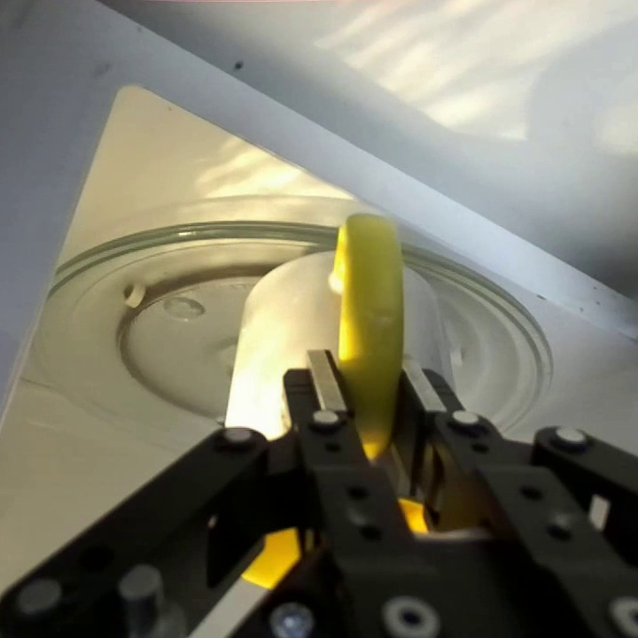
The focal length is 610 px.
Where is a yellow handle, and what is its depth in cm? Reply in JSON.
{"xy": [372, 302], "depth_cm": 15.6}
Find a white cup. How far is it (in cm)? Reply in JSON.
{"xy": [276, 337], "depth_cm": 19.6}
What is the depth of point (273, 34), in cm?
21.7
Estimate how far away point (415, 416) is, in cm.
14.2
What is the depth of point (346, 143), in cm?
23.5
